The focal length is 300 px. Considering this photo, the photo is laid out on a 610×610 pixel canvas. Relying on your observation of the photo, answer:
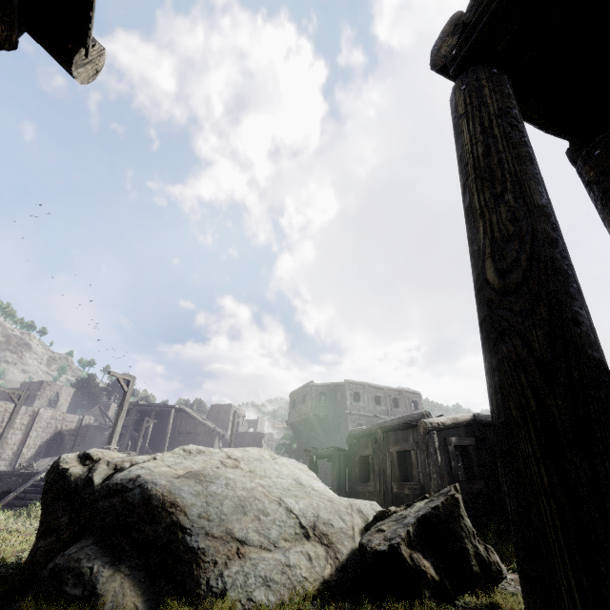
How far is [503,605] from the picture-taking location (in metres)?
4.06

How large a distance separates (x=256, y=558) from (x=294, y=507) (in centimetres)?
128

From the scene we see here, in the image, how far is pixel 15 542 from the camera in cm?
710

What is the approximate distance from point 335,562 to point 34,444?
41.4m

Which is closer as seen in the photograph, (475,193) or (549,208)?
(549,208)

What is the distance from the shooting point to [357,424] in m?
28.6

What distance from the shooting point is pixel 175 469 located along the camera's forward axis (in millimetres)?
5793

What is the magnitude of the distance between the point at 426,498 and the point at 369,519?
128 cm

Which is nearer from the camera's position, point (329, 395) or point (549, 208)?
point (549, 208)

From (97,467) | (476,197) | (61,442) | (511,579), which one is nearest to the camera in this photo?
(476,197)

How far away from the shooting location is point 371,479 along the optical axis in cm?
1127

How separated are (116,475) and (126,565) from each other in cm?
141

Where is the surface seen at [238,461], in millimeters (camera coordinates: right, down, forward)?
(-1477, 3496, 6801)

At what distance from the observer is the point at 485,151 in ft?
6.10

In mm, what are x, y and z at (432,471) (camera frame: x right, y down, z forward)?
(3735, 4882, 8953)

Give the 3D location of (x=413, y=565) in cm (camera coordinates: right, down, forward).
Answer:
(157, 378, 442)

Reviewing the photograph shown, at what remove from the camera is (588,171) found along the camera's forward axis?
10.5 feet

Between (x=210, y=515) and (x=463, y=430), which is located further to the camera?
(x=463, y=430)

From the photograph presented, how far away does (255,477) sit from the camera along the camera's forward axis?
6.49m

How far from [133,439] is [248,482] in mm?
39180

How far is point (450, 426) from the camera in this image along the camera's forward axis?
9.94m

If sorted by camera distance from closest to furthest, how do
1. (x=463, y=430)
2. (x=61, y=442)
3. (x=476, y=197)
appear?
(x=476, y=197)
(x=463, y=430)
(x=61, y=442)

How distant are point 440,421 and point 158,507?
8509 millimetres
